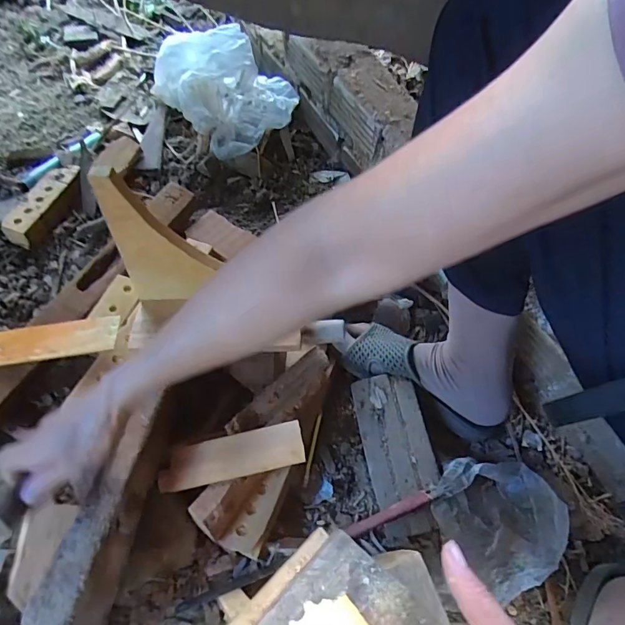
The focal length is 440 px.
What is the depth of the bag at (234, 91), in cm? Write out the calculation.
Endpoints: (168, 36), (260, 141)
True span ≈ 25.8 cm
Span in the image = √((260 − 168)² + (141 − 36)²) = 140 px
Depth = focal length × true span ÷ span in the image = 440 × 25.8 ÷ 140 = 81.1 cm
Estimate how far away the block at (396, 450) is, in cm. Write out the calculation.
Endpoints: (380, 375), (421, 535)
True span ≈ 19.2 cm
Span in the image = √((421 − 380)² + (535 − 375)²) = 165 px
Depth = focal length × true span ÷ span in the image = 440 × 19.2 ÷ 165 = 51.2 cm
